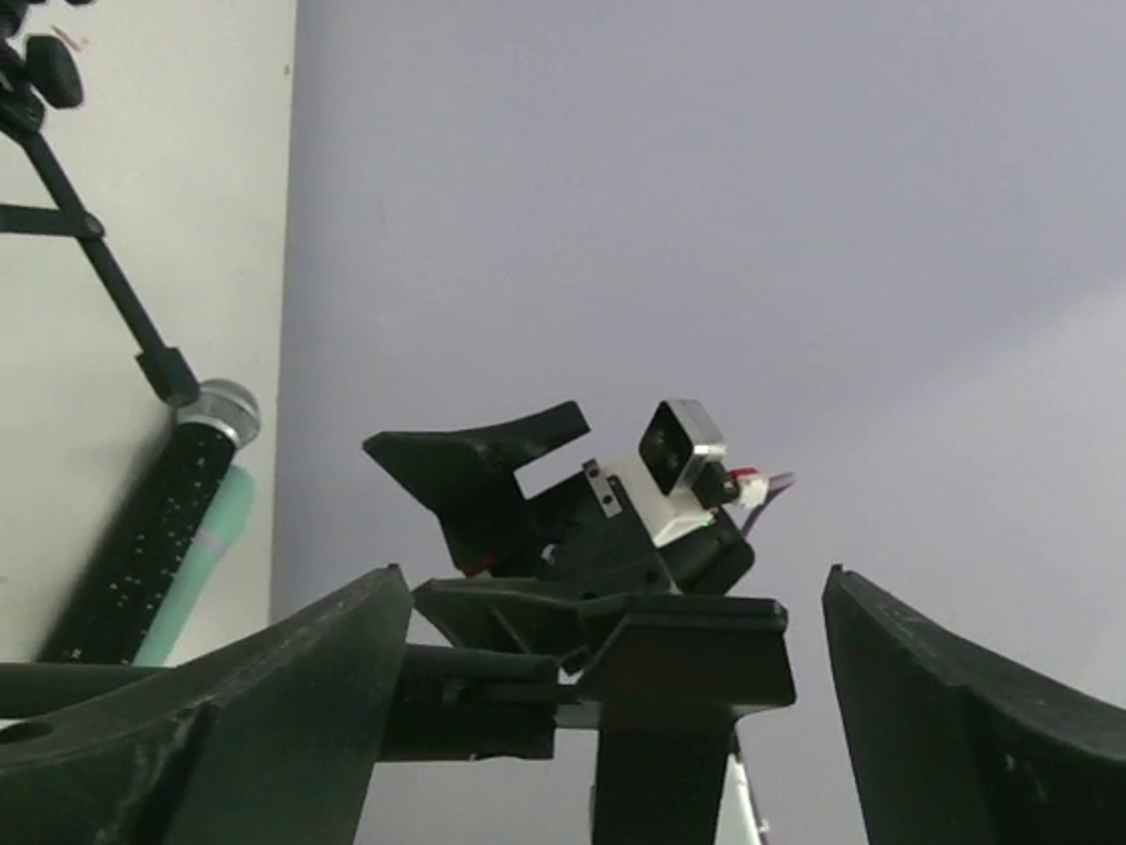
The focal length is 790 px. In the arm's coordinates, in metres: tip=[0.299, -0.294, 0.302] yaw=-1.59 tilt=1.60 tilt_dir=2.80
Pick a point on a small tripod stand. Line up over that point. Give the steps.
Small tripod stand: pixel (37, 79)
Where the gripper would land: left of the picture
Error right in the picture ≈ -0.059 m (measured in the arm's xy plane; from this camera angle, the point appears right of the landing spot)
Error up in the picture ≈ -0.179 m
Picture right, in the arm's axes = (cos(yaw), sin(yaw)) = (cos(-1.59), sin(-1.59)) = (-0.019, -1.000)
Picture up, in the arm's axes = (-sin(yaw), cos(yaw)) = (1.000, -0.019)
Move = error right * picture right + error up * picture up = -0.059 * (-0.019, -1.000) + (-0.179) * (1.000, -0.019) = (-0.178, 0.062) m
Goal = tip + move = (0.299, -0.294) + (-0.178, 0.062) = (0.121, -0.232) m
Length of the move = sqrt((-0.178)^2 + 0.062^2) = 0.188 m
Lined up before the move (within 0.02 m)? 0.188 >= 0.02, so no
